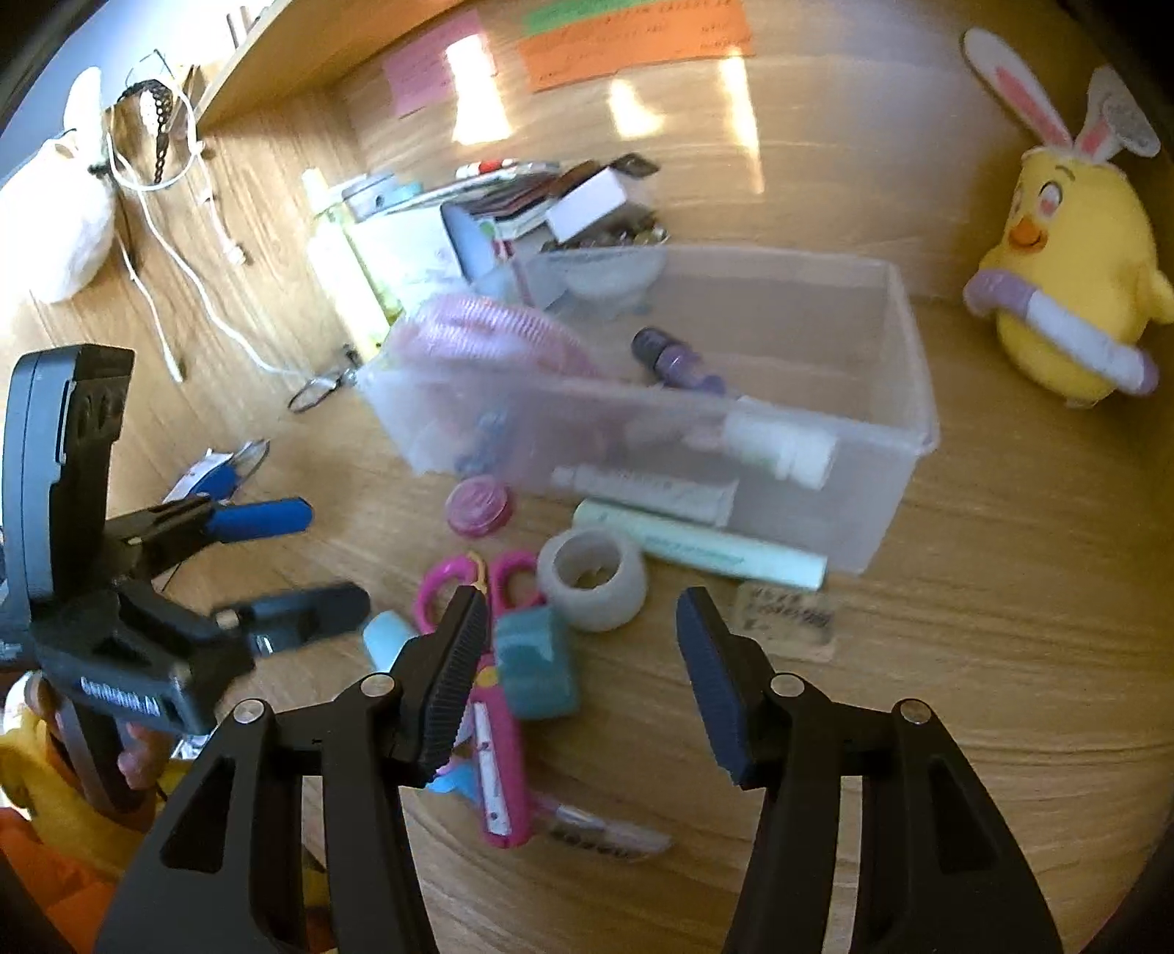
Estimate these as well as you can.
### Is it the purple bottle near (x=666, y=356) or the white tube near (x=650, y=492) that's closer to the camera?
white tube

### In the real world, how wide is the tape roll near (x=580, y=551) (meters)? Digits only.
0.038

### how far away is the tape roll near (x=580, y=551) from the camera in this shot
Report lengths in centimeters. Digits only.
17.6

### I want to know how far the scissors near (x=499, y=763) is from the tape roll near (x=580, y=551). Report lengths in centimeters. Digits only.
8.6

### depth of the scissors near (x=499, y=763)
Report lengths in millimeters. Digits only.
119

